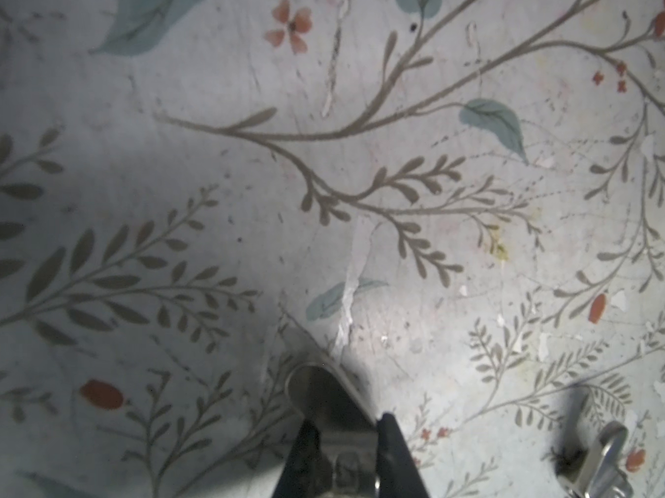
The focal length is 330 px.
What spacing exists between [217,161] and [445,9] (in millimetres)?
69

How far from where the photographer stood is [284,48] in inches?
3.06

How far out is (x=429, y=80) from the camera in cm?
8.8

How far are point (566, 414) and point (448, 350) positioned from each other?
0.064m

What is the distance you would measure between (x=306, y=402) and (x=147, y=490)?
4.8 cm

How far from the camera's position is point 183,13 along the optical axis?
72 mm

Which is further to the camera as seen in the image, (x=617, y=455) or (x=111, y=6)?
(x=617, y=455)

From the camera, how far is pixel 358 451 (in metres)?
0.082

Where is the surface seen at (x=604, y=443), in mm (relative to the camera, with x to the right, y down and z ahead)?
(94, 62, 110)

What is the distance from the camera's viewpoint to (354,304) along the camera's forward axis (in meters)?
0.095

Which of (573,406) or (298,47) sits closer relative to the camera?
(298,47)

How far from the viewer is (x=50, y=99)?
0.228 feet

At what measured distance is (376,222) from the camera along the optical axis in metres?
0.092

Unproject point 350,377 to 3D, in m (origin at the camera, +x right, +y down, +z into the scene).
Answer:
(0.006, 0.036, 0.099)

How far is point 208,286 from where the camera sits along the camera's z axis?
84mm

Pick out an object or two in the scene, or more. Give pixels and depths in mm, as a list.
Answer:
- small silver wing nut (324, 400): 87 mm
- pale floral-printed mat (385, 103): 86 mm

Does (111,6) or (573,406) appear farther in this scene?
(573,406)
